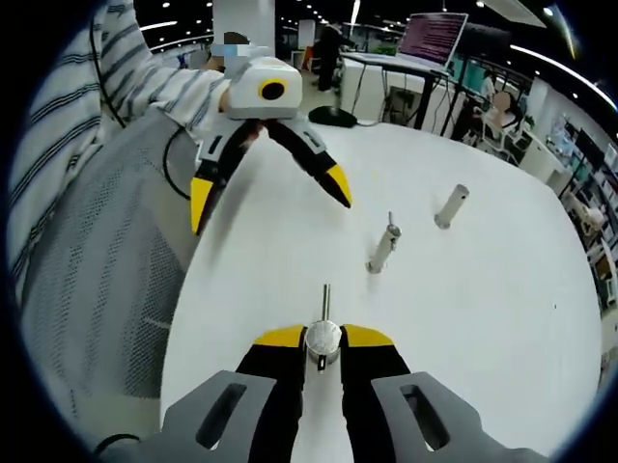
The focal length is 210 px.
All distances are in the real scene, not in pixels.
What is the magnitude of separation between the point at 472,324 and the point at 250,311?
23.8cm

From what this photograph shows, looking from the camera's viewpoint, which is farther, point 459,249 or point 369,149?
point 369,149

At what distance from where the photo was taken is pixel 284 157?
0.321 m

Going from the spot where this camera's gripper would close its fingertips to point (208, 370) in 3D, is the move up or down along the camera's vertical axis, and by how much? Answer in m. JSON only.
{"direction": "down", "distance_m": 0.061}

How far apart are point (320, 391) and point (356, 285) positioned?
0.354 ft

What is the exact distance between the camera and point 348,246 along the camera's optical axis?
0.223 meters

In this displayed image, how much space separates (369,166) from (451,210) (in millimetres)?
152

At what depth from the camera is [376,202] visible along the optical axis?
10.46 inches

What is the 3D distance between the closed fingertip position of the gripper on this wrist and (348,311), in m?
0.060

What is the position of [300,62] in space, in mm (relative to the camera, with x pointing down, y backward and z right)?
(-3872, -3312, -402)

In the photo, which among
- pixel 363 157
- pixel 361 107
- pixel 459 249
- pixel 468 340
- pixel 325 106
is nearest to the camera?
pixel 468 340

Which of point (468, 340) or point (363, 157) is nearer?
point (468, 340)

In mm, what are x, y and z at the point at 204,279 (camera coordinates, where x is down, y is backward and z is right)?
(46, -190, -122)

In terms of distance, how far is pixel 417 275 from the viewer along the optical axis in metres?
0.203

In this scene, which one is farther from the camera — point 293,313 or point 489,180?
point 489,180

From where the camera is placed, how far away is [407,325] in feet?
0.560

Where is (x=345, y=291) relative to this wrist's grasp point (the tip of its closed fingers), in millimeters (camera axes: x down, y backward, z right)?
(-8, -66, 21)

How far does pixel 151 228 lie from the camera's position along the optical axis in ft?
0.601

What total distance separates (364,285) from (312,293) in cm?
5.2

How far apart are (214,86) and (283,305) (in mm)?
289

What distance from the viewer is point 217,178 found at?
0.539ft

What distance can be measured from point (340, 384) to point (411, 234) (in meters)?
0.186

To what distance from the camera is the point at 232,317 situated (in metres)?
0.170

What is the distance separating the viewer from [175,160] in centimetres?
20.9

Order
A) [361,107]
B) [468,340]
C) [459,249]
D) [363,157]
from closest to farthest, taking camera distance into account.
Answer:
[468,340] → [459,249] → [363,157] → [361,107]

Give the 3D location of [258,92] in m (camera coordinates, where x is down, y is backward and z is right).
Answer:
(-0.134, -0.150, -0.056)

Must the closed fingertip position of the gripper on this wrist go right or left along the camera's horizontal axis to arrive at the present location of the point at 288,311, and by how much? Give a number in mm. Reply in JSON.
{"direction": "left", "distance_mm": 32}
